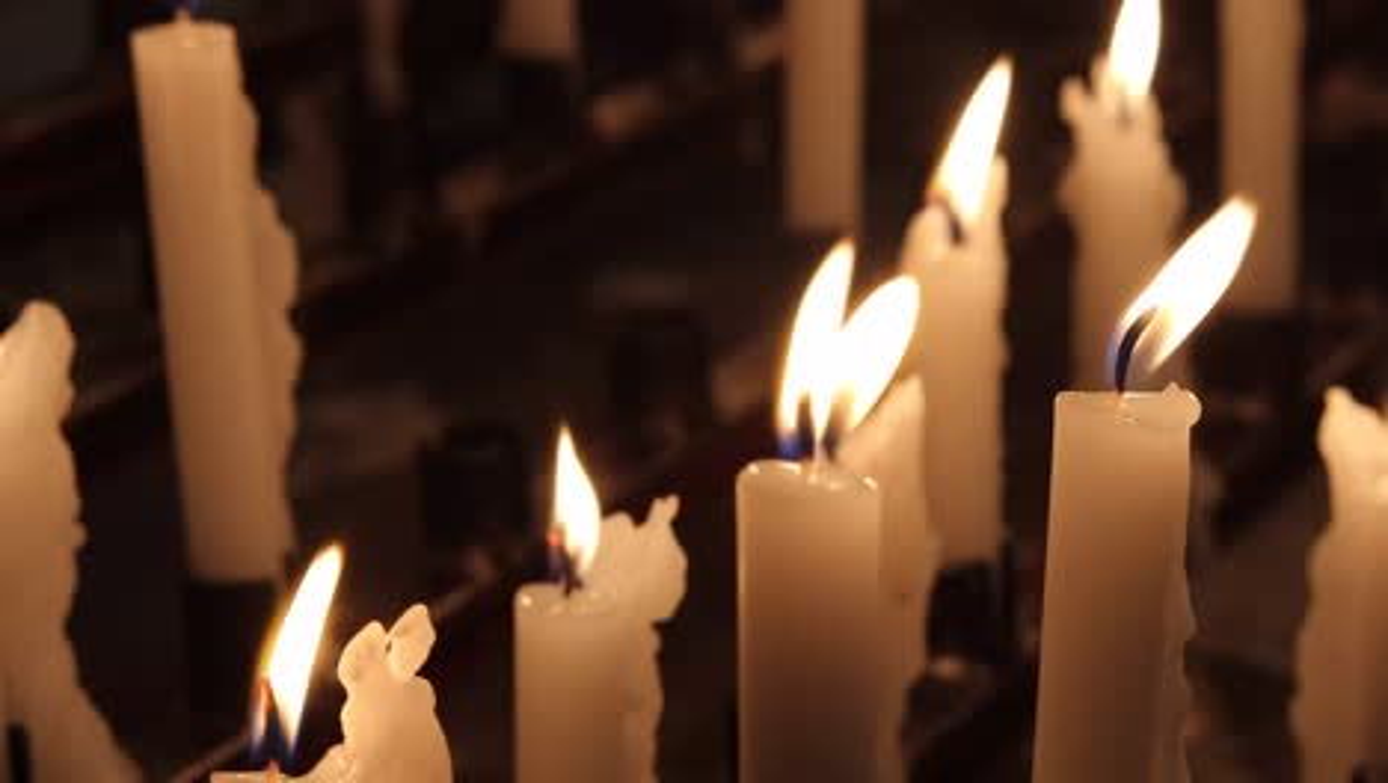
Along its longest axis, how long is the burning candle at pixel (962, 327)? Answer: 10.5 centimeters.
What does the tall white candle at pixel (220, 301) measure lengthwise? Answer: 12.0 centimeters.
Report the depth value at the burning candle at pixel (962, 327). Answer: 88.7 centimeters.
